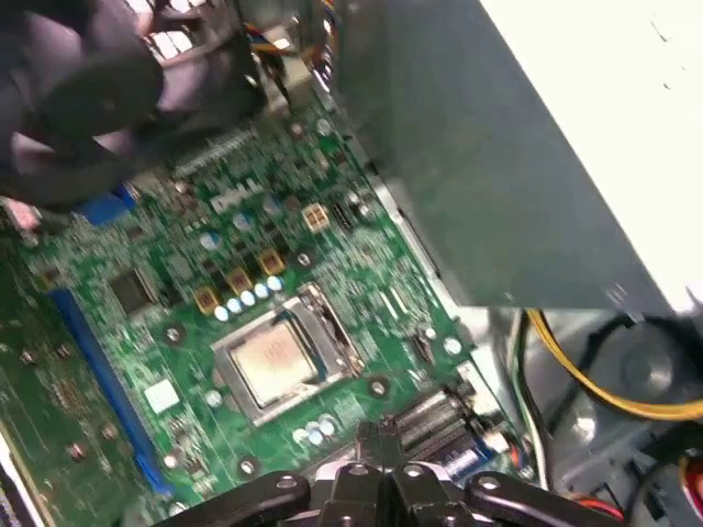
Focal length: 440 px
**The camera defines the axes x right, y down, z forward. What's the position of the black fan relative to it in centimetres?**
(-7.6, -4.8, 12.8)

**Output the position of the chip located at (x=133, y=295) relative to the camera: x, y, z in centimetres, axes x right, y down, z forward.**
(-11.0, 1.4, 21.8)

